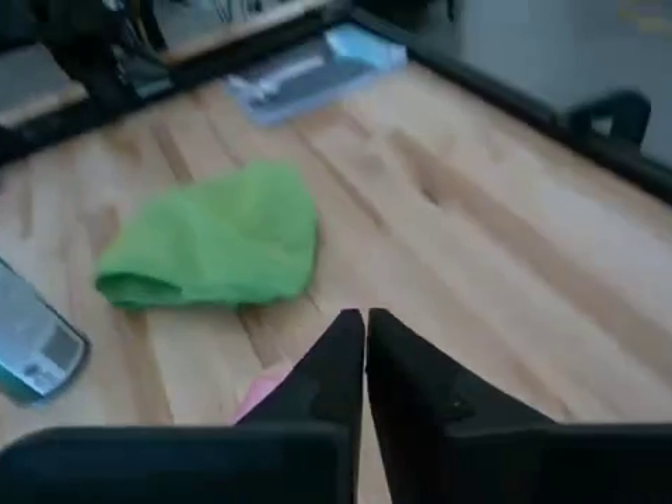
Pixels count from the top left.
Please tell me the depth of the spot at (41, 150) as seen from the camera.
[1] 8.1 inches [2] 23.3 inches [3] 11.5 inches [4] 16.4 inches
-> 2
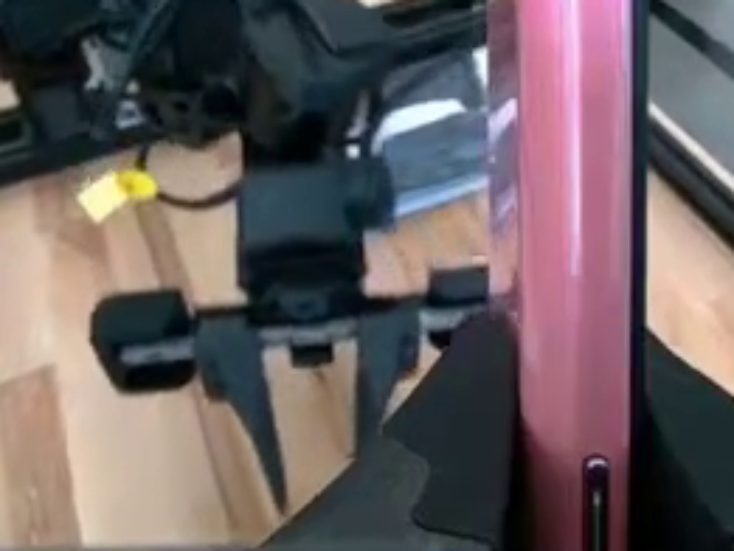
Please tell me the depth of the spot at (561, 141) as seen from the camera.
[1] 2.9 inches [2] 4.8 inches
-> 1
